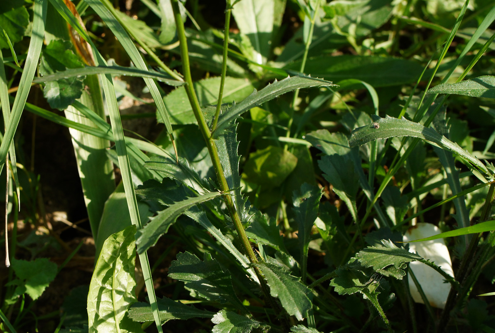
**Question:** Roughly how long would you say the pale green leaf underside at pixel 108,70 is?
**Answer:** Approximately 0.057 m.

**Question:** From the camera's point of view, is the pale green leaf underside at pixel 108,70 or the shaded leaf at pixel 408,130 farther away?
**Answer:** The shaded leaf.

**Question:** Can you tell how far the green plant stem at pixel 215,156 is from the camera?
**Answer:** Approximately 0.217 m.

